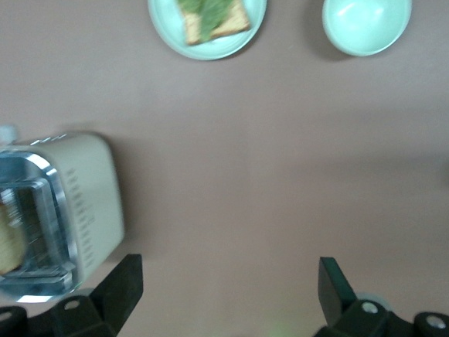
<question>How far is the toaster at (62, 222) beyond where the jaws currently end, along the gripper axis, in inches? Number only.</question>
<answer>11</answer>
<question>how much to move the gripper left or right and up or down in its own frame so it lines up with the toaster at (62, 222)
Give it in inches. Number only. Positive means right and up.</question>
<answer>[-11, -2]</answer>
